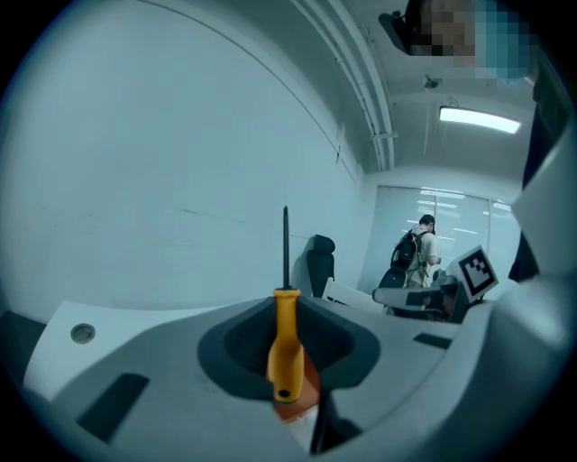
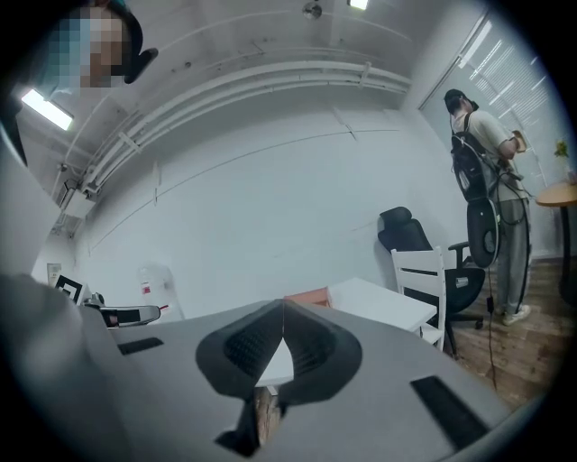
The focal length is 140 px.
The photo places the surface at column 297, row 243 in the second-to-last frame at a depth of 112.0 cm.
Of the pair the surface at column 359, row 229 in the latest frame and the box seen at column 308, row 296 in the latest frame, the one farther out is the surface at column 359, row 229 in the latest frame.
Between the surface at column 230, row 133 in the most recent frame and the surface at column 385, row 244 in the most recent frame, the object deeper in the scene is the surface at column 230, row 133 in the most recent frame.
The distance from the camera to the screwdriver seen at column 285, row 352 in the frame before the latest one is 9.4 cm.
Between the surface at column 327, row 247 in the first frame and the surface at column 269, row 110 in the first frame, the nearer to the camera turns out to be the surface at column 269, row 110 in the first frame.
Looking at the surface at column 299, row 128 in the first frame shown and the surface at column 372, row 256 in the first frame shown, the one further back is the surface at column 372, row 256 in the first frame shown.
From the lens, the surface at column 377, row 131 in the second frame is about 133.4 cm away.
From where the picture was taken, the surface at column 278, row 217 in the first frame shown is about 91.5 cm away.
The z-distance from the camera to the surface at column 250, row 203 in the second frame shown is 120.6 cm.
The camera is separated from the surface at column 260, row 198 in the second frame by 121.2 cm.
